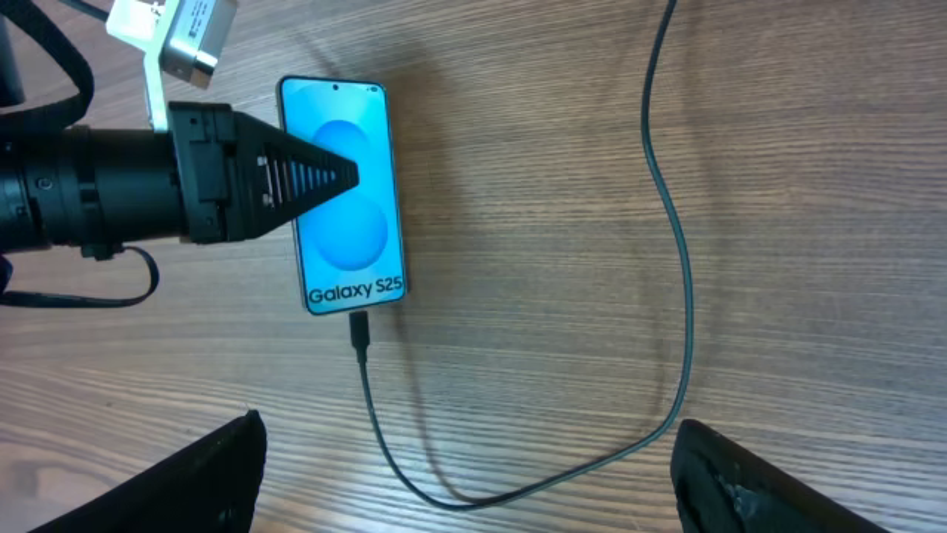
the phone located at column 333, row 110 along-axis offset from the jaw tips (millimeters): 234
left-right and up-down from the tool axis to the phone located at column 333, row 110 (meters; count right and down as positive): (-0.085, -0.035)
